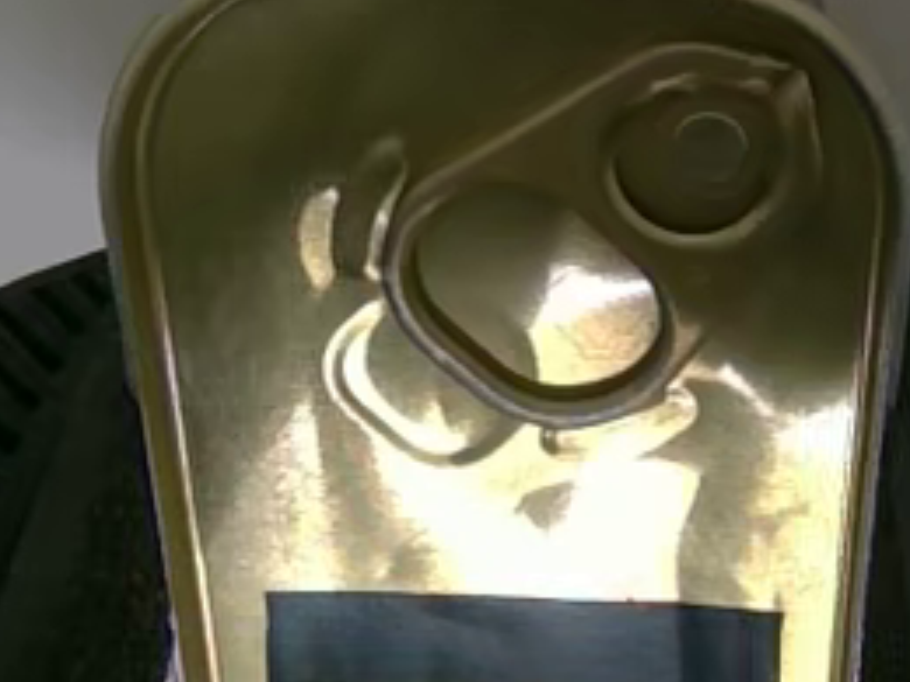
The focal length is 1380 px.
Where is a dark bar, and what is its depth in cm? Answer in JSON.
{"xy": [334, 638], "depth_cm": 11.5}
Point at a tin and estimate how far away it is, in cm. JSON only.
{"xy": [512, 232], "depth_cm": 9.9}
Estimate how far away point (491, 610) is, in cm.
11.3
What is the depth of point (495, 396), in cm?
10.4
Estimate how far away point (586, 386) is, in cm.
10.4
